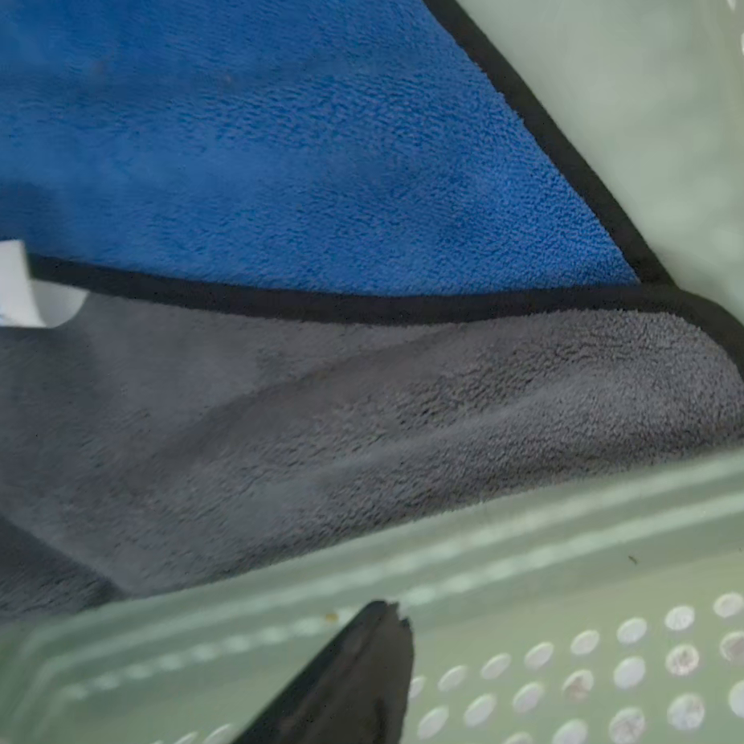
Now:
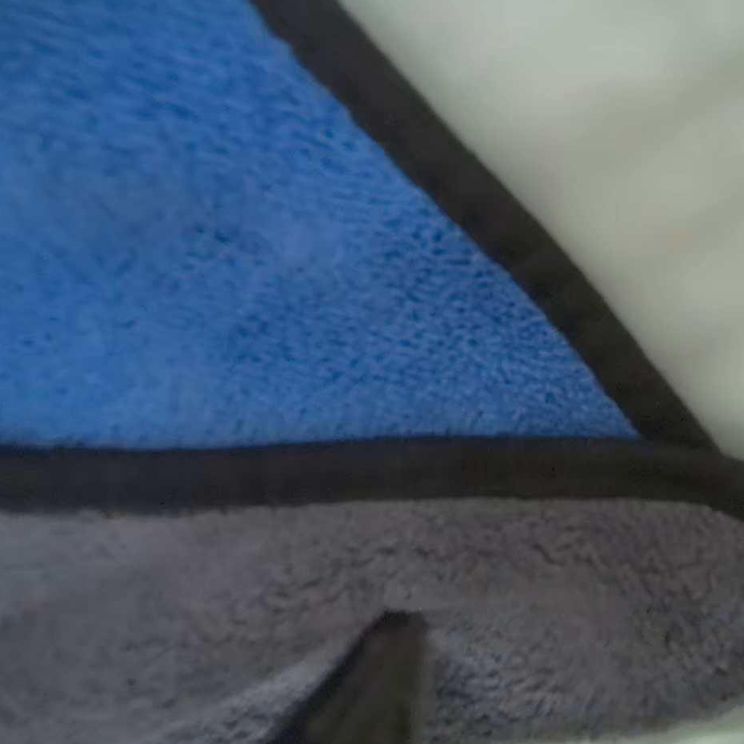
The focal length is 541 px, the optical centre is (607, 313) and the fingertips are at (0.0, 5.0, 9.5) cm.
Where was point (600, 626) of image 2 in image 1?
[620, 380]
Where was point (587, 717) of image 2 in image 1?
[610, 437]
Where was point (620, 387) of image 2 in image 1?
[634, 258]
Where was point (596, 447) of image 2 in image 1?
[621, 288]
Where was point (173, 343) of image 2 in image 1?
[417, 232]
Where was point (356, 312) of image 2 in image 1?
[509, 217]
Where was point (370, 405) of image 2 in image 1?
[509, 267]
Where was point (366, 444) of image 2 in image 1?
[504, 292]
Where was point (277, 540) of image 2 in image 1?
[457, 341]
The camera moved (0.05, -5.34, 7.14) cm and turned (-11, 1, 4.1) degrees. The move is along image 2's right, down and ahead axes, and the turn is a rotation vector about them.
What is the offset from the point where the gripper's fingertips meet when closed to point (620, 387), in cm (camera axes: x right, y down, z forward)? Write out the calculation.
Match in image 1: (634, 258)
Lens distortion: small
Corrected for the turn = (634, 258) rotated by (11, -1, -4.1) degrees = (617, 148)
Shift in y = 148 - 387 = -239 px
Pixels from centre = 148 - 313 = -165 px
Depth = (focal length · move down - pixels from centre · move ahead) / shift = (541 · (-5.34) - (-165) · 7.14) / (-239) = (-2888.94 - (-1178.1)) / (-239) = -1710.84 / (-239) = 7.2 cm
Right of the camera = (x - centre x) · depth / focal length = (620 - 607) · 7.2 / 541 = 0.2 cm
Down from the camera = (y - centre y) · depth / focal length = (387 - 313) · 7.2 / 541 = 1.0 cm
Offset = (right, down, depth) - fingertips = (0.2, 1.0, 7.2) - (0.0, 5.0, 9.5) = (0.2, -4.0, -2.3) cm
Would closing now pinch that exact spot? no
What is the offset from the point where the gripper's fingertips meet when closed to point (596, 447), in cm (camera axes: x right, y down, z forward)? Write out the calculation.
Match in image 1: (621, 288)
Lens distortion: small
Corrected for the turn = (621, 288) rotated by (11, -1, -4.1) degrees = (606, 181)
Shift in y = 181 - 447 = -266 px
Pixels from centre = 181 - 313 = -132 px
Depth = (focal length · move down - pixels from centre · move ahead) / shift = (541 · (-5.34) - (-132) · 7.14) / (-266) = (-2888.94 - (-942.48)) / (-266) = -1946.46 / (-266) = 7.3 cm
Right of the camera = (x - centre x) · depth / focal length = (596 - 607) · 7.3 / 541 = -0.1 cm
Down from the camera = (y - centre y) · depth / focal length = (447 - 313) · 7.3 / 541 = 1.8 cm
Offset = (right, down, depth) - fingertips = (-0.1, 1.8, 7.3) - (0.0, 5.0, 9.5) = (-0.1, -3.2, -2.2) cm
Would closing now pinch that exact spot? no
